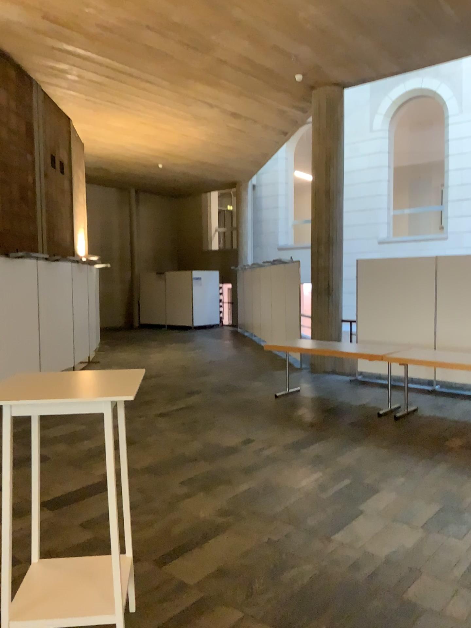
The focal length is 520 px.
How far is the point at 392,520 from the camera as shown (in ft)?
11.3

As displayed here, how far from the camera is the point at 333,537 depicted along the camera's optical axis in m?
3.22

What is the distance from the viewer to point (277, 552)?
3059 mm

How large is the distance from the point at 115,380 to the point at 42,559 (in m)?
1.22

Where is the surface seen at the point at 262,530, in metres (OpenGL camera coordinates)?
(0.18, -1.41, -3.32)

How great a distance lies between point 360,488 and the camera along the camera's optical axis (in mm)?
3955

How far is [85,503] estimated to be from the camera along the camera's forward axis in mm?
3723

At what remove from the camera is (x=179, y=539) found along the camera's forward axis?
126 inches

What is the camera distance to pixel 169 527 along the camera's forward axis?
3.35 meters

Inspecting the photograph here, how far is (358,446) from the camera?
490cm

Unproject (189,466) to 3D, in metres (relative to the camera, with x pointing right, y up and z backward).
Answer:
(-0.39, -1.35, -4.44)

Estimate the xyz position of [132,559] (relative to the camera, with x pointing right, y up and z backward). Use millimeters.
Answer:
(-578, -1430, -2969)

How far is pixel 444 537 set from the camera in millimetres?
3227

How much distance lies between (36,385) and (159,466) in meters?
2.53
